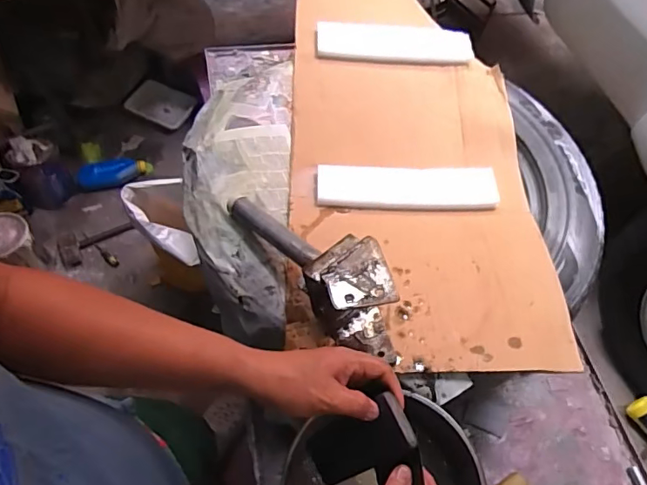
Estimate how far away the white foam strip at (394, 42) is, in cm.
90.6
